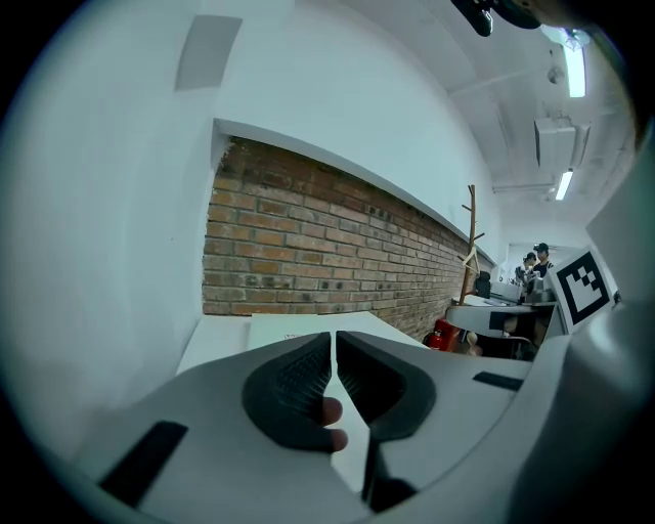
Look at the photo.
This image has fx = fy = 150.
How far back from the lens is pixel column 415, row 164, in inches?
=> Roughly 27.3 in.
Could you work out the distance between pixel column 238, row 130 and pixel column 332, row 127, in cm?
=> The distance is about 31.8 cm.
